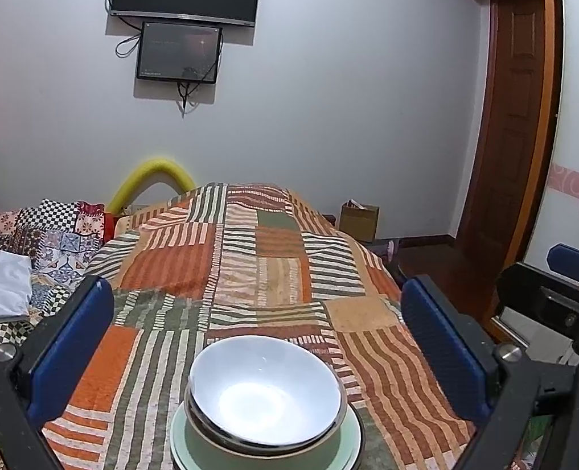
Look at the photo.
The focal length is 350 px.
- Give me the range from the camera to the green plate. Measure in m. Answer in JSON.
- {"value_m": 0.274}
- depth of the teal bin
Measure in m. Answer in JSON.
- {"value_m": null}
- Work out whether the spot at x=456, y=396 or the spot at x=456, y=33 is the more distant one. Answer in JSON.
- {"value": "spot at x=456, y=33"}
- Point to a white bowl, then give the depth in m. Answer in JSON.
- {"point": [265, 390], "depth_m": 0.357}
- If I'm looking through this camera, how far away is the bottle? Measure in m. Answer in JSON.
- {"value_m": null}
